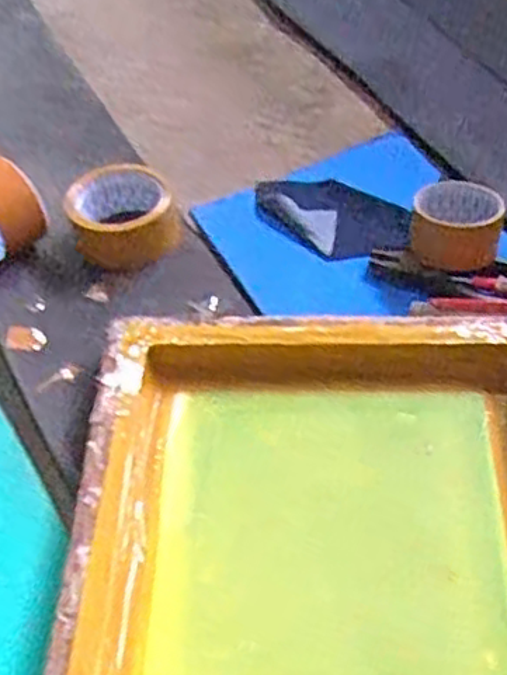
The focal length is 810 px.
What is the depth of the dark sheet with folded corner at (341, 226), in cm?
79.3
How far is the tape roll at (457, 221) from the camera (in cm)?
76.7
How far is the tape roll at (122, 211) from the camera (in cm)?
75.4
